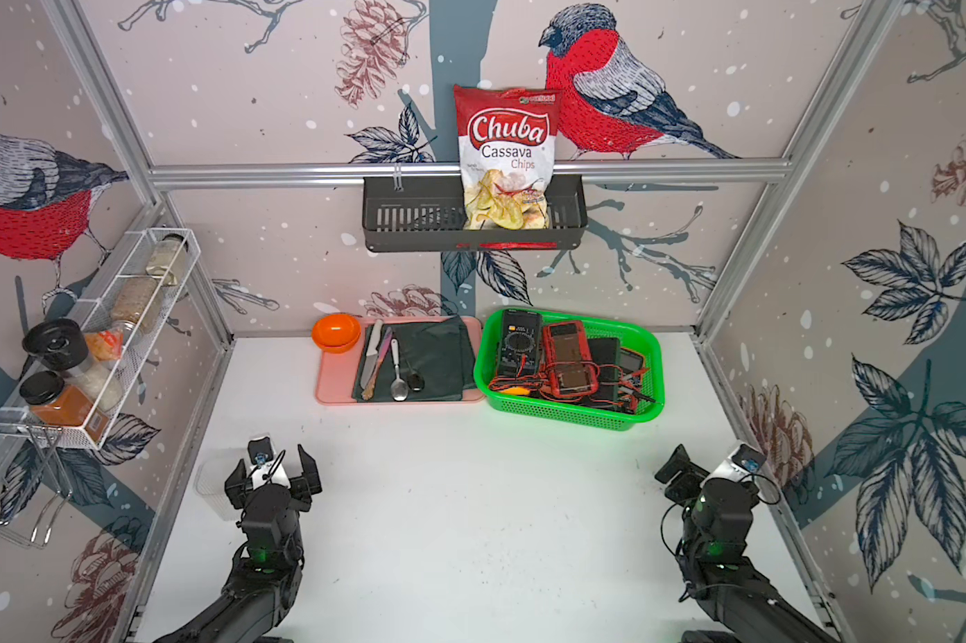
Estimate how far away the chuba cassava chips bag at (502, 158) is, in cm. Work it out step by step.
Edges: (498, 229), (507, 88)
Real span ~ 22.9 cm
Span in the image = sqrt((507 - 498)**2 + (229 - 88)**2) = 141 px
Focal length ~ 500 px
Distance from the camera = focal length * real span / span in the image = 500 * 22.9 / 141 = 81.2 cm
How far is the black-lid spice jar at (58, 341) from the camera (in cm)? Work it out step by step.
Edges: (34, 323), (82, 359)
Real span ~ 7.8 cm
Span in the image = sqrt((82 - 34)**2 + (359 - 323)**2) = 60 px
Distance from the camera = focal length * real span / span in the image = 500 * 7.8 / 60 = 65.0 cm
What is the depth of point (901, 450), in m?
0.750
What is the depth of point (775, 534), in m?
0.920
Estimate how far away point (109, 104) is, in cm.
82.9
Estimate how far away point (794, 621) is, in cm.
53.0
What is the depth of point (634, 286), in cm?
120.7
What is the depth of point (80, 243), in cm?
80.8
